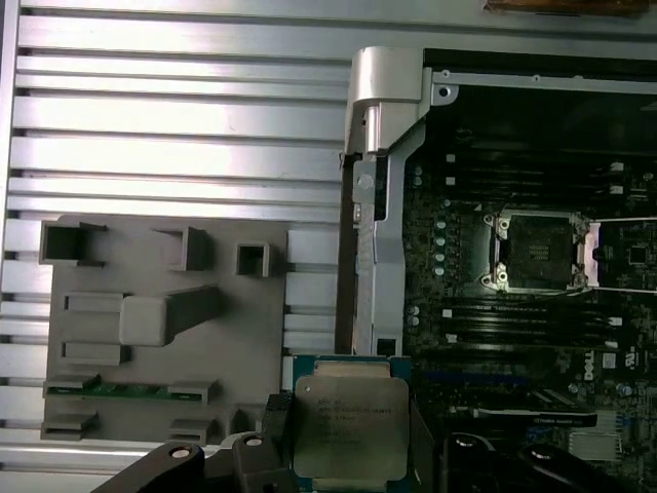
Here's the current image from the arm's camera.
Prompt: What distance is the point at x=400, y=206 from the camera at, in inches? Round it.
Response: Around 9 in.

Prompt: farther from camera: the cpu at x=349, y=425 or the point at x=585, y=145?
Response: The point at x=585, y=145 is further away.

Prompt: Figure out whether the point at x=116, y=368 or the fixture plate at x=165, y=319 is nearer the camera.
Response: The fixture plate at x=165, y=319 is closer.

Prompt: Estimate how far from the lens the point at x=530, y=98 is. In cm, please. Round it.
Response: 24 cm, roughly.

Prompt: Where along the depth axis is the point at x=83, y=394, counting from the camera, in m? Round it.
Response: About 0.35 m from the camera.

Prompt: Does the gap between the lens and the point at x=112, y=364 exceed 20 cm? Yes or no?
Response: yes

